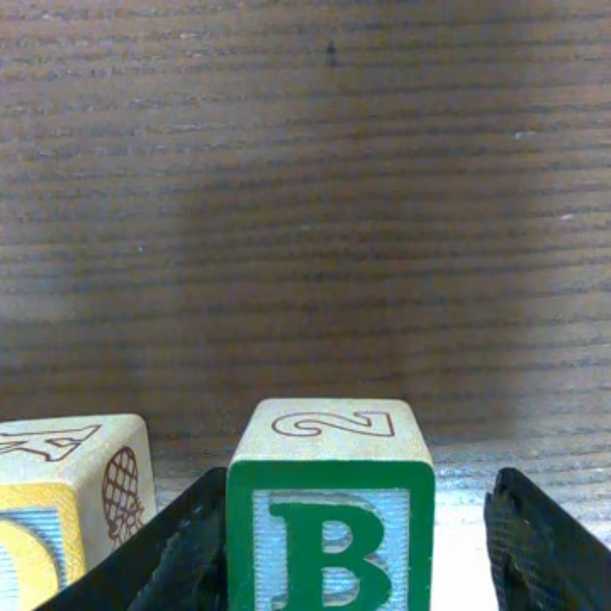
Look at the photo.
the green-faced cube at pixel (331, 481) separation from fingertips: 1 inch.
